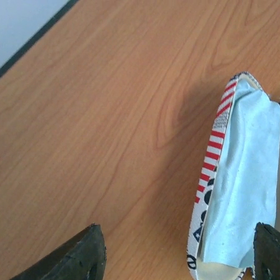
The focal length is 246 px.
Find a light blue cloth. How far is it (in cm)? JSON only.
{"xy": [244, 182], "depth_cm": 18.9}
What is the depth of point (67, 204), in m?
0.21
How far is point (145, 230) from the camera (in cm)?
20.1
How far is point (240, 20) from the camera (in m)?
0.27
